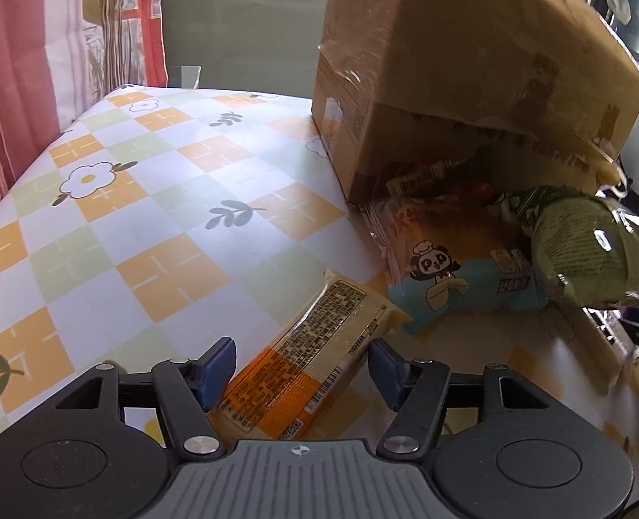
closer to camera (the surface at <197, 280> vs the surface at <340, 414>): The surface at <340, 414>.
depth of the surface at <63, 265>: 7.3 inches.
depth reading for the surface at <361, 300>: 6.1 inches.
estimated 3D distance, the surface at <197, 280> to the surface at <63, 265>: 4.0 inches.
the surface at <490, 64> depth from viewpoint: 7.1 inches.
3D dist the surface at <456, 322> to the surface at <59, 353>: 9.9 inches.
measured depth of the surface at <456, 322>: 8.6 inches.
